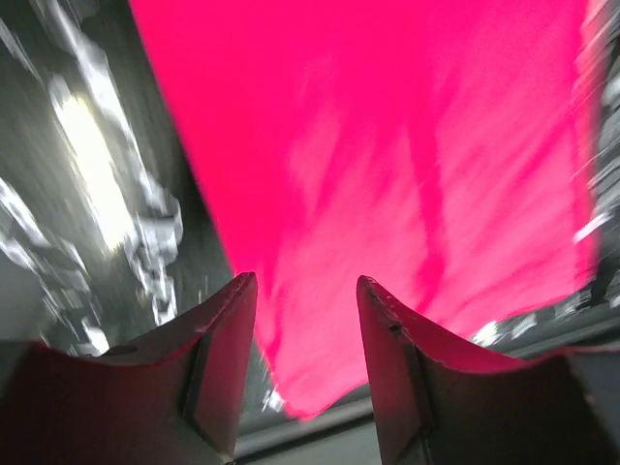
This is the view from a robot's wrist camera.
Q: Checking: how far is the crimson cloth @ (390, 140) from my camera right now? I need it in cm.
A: roughly 18.7 cm
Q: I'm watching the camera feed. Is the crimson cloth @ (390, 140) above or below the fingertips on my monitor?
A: above
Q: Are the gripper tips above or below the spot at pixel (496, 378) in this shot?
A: above
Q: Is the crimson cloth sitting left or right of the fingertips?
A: right
